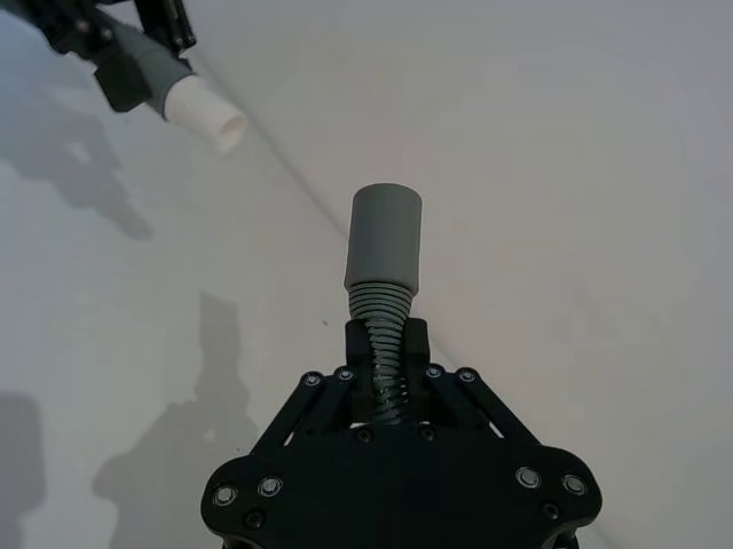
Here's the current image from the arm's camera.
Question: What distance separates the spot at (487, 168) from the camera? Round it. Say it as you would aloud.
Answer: fifty-one centimetres

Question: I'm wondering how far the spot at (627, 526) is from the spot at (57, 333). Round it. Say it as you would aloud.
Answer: sixty-three centimetres

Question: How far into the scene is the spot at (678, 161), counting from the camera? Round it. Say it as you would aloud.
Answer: forty-three centimetres

